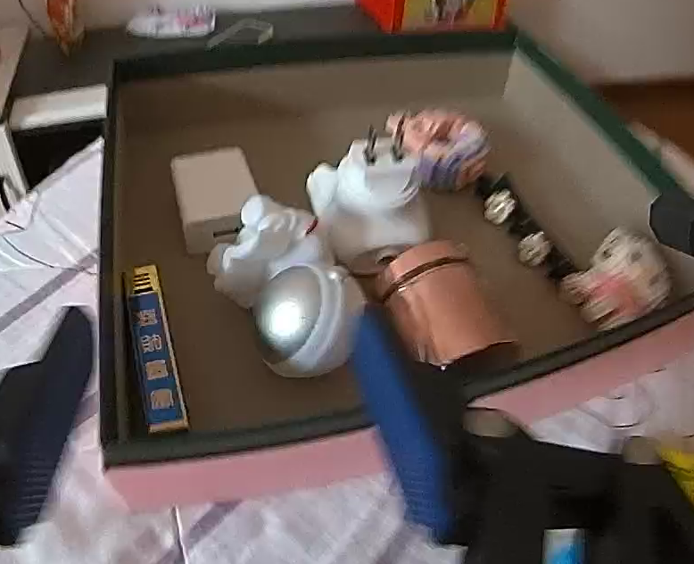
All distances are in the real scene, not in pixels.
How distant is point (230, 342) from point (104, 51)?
3.288ft

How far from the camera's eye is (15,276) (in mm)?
234

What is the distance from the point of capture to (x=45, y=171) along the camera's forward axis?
92.2 cm

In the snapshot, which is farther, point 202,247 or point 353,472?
point 202,247

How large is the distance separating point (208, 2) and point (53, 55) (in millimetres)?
381

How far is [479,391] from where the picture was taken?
172mm

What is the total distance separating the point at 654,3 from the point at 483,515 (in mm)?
2119

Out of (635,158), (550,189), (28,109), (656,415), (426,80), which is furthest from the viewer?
(28,109)

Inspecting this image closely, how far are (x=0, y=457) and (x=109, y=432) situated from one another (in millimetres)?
81

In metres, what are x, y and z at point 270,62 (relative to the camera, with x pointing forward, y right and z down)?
(0.306, -0.043, -0.129)

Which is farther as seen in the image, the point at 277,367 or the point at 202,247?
the point at 202,247

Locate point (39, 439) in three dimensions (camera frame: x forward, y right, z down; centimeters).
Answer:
(7.7, -4.7, 2.8)

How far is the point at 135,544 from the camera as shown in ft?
0.557

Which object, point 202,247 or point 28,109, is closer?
point 202,247

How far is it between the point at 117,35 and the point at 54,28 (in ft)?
0.474

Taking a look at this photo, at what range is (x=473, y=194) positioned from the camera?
0.987 feet

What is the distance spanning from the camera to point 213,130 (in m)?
0.316

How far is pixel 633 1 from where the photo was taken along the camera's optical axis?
5.071 ft

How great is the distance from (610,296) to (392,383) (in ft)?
0.587

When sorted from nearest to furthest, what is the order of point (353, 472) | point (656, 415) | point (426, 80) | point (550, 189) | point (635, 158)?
point (353, 472) → point (656, 415) → point (635, 158) → point (550, 189) → point (426, 80)

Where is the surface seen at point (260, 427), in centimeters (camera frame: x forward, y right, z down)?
(15.5, -2.3, 4.2)

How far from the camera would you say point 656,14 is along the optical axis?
1.632 meters

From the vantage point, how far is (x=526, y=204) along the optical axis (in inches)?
12.06
